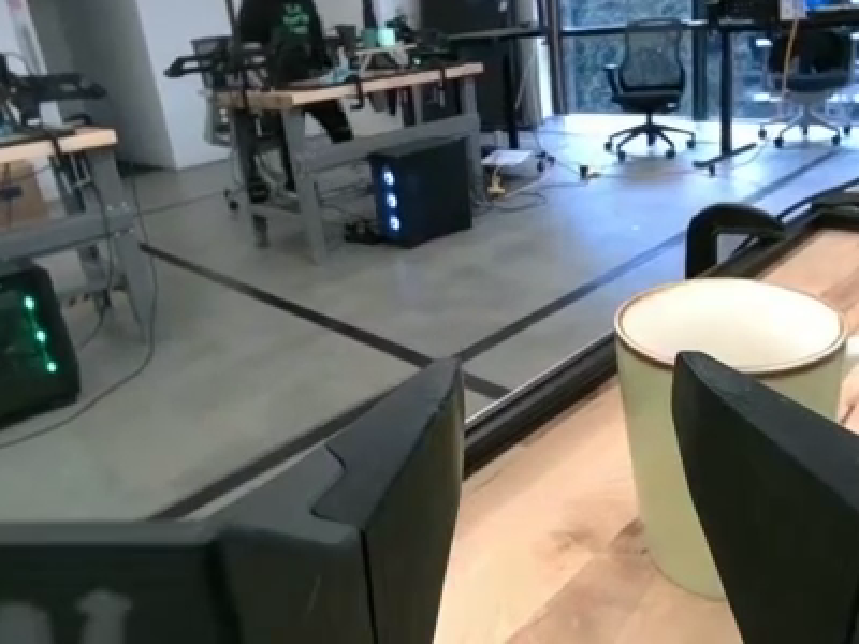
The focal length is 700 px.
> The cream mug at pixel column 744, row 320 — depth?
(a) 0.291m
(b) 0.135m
(a)
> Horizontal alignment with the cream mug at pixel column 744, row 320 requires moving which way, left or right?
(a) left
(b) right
(b)
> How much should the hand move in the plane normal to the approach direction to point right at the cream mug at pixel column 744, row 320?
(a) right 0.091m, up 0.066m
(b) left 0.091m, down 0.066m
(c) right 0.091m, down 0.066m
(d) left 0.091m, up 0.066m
(c)
